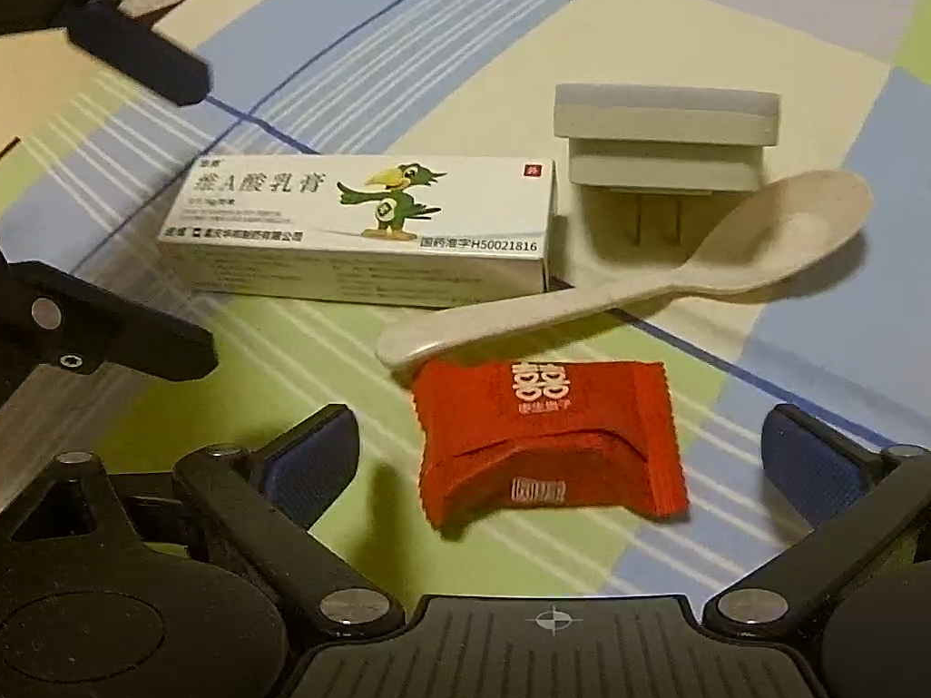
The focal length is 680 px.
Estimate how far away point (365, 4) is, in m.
0.313
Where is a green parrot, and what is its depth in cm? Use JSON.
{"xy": [402, 202], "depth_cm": 19.6}
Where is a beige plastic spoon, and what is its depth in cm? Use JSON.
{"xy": [645, 277], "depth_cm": 20.2}
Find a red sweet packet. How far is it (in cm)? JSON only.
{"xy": [544, 441], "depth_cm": 15.5}
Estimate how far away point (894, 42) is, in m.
0.283
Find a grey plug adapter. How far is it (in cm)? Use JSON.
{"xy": [664, 146], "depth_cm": 17.9}
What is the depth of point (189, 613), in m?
0.049
